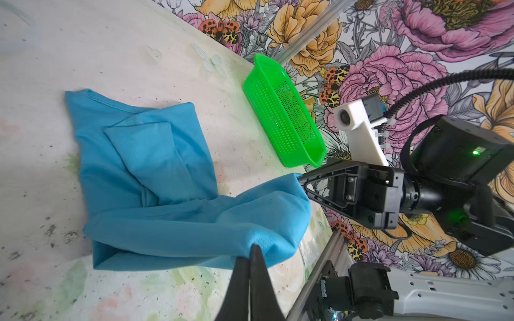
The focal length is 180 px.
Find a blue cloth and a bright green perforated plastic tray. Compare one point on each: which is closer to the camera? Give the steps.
Blue cloth: at (148, 152), depth: about 25.7 cm
Bright green perforated plastic tray: at (268, 87), depth: about 51.0 cm
Comparison: 25.7 < 51.0
Closer: blue cloth
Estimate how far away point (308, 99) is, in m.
0.778
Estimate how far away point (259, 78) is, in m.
0.532
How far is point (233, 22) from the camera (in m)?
0.602
